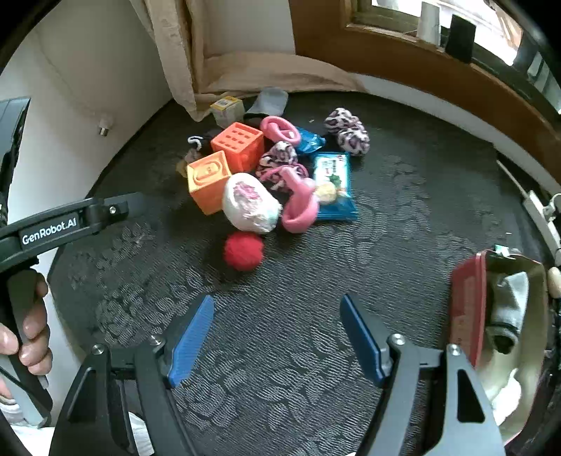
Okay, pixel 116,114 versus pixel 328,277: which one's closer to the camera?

Pixel 328,277.

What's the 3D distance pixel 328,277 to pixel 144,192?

~32.1 cm.

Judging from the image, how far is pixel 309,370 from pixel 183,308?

~15.4 cm.

